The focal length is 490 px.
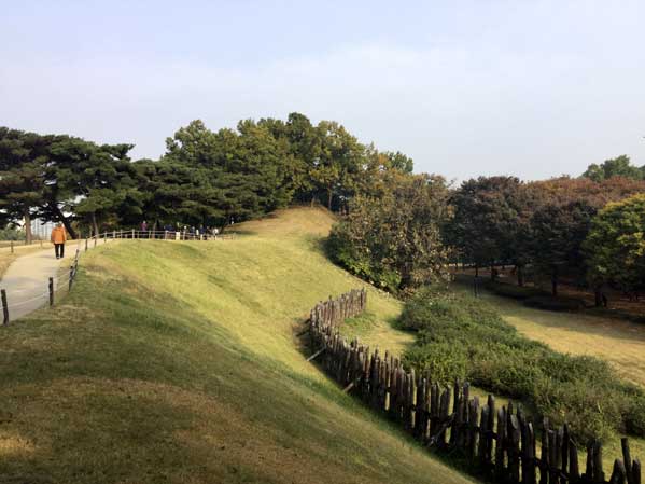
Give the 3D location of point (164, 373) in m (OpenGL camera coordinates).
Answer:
(-2.87, -2.38, -8.96)

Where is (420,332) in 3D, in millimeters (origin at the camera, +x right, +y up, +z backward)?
(4852, -4478, -24485)

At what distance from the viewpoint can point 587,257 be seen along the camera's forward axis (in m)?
39.9

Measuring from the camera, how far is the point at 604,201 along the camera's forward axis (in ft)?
145

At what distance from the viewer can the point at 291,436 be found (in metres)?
7.92

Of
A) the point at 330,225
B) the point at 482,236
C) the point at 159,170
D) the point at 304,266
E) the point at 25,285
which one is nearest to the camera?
the point at 25,285

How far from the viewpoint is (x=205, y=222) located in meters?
52.1

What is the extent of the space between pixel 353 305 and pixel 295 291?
4.16 m

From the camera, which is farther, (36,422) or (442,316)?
(442,316)

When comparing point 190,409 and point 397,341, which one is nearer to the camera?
point 190,409

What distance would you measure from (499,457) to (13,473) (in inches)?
361

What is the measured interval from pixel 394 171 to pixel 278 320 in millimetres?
44629

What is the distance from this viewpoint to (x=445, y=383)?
1688 centimetres

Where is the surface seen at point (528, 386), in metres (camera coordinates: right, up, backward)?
(6.77, -4.75, -16.26)

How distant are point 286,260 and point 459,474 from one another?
2680 cm

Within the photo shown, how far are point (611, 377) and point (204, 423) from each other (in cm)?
1607

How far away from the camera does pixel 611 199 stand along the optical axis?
44.9 m

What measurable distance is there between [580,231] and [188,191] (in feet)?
111

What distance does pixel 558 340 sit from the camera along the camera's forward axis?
2909cm

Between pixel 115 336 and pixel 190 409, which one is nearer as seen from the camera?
pixel 190 409

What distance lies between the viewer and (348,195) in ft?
244

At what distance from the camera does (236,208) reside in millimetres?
48349

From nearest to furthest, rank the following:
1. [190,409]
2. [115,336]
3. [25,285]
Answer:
[190,409]
[115,336]
[25,285]
